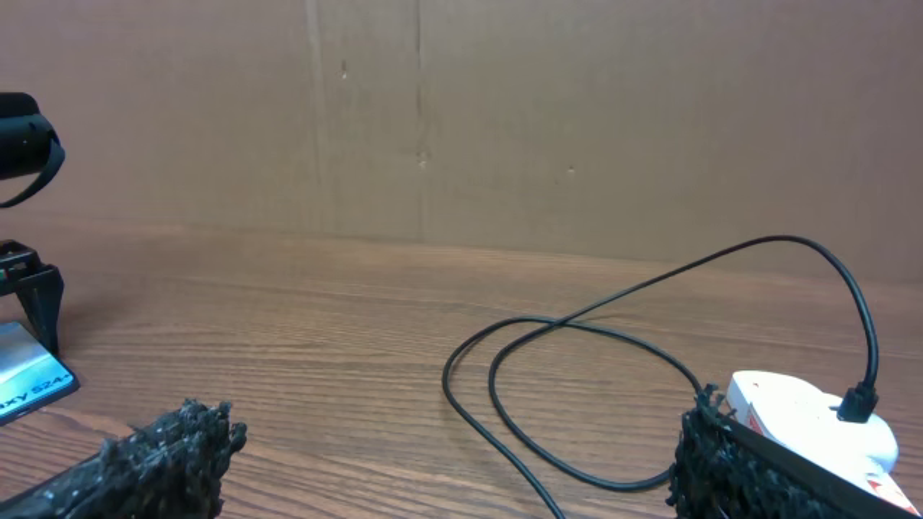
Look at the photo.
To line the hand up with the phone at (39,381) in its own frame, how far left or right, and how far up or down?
Left: 34.2 centimetres; down: 17.8 centimetres

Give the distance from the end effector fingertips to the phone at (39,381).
About 44.8 centimetres

